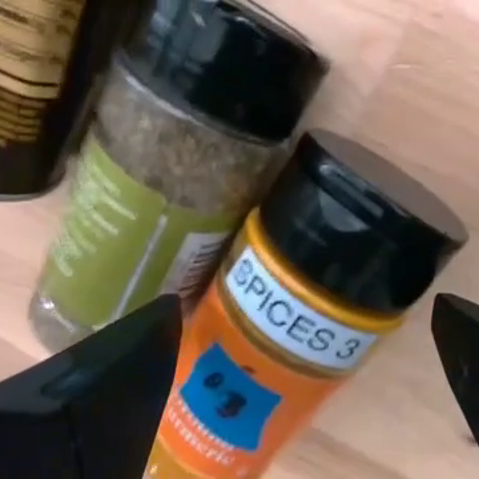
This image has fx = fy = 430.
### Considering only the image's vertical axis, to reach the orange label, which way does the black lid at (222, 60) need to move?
down

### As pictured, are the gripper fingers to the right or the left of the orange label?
right

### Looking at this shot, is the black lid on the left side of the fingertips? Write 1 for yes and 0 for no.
1

